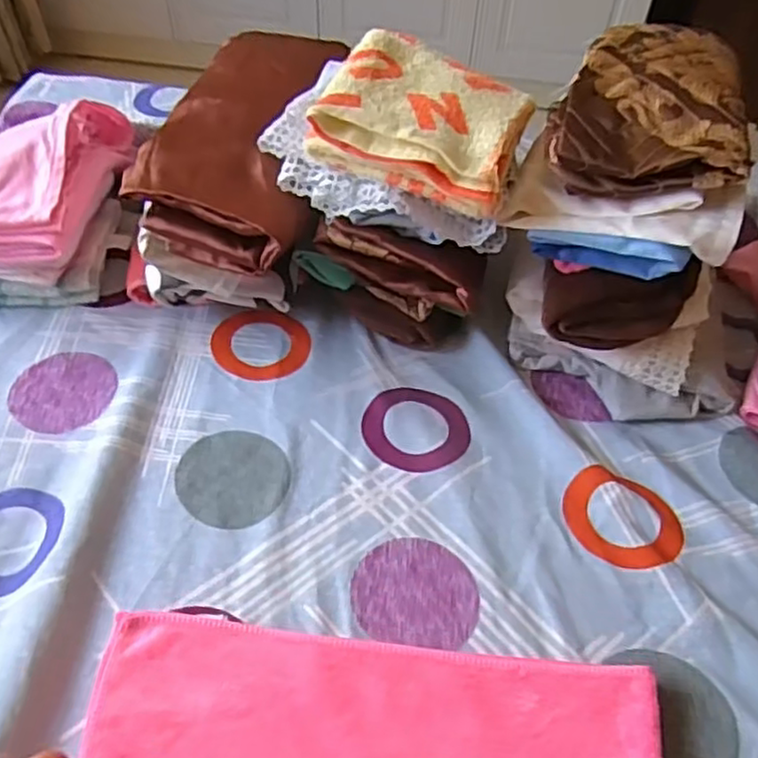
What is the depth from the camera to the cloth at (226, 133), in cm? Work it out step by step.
Edges: (256, 31), (203, 260)
Actual size across the line of sight ~ 21.7 cm
Size in the image = sqrt((256 - 203)**2 + (260 - 31)**2) = 235 px
Focal length ~ 710 px
Depth = focal length * actual size / size in the image = 710 * 21.7 / 235 = 65.6 cm
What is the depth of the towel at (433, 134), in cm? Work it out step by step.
Edges: (312, 105), (509, 179)
Actual size across the line of sight ~ 17.2 cm
Size in the image = sqrt((509 - 312)**2 + (179 - 105)**2) = 210 px
Depth = focal length * actual size / size in the image = 710 * 17.2 / 210 = 58.2 cm
